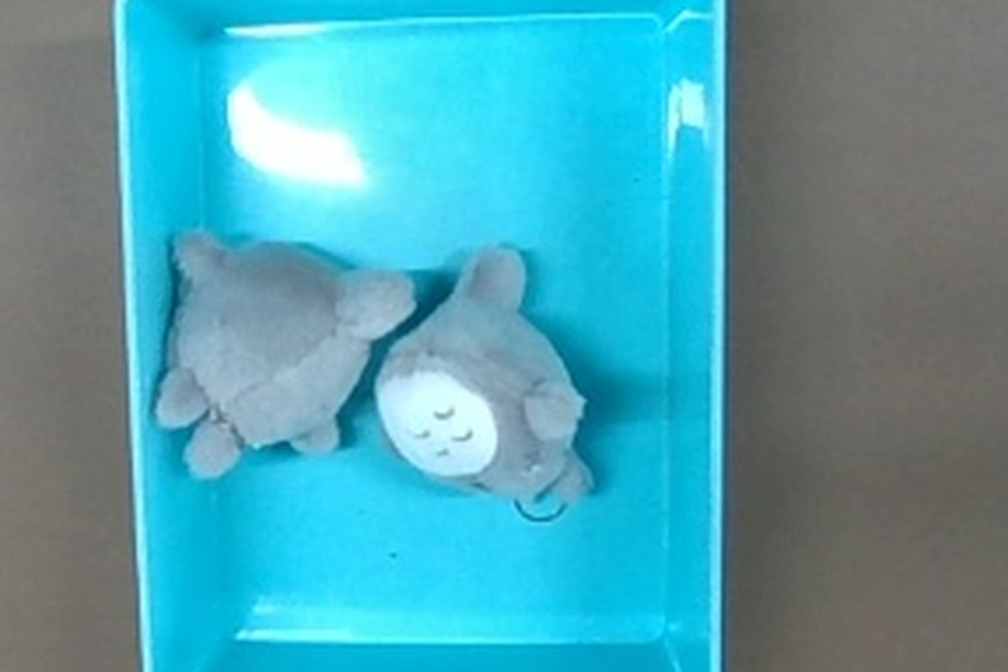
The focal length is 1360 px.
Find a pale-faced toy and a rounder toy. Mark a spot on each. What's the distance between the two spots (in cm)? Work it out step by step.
Pale-faced toy: pixel (481, 418), depth ≈ 57.7 cm
Rounder toy: pixel (267, 344), depth ≈ 58.5 cm
Gap across the image ≈ 9.6 cm
Depth gap = 58.5 − 57.7 = 0.8 cm
Straight-line distance = √(gap across the image² + depth gap²) = √(9.6² + 0.8²) = 9.6 cm
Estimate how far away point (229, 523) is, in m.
0.670
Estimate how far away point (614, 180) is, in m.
0.638
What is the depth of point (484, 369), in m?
0.579
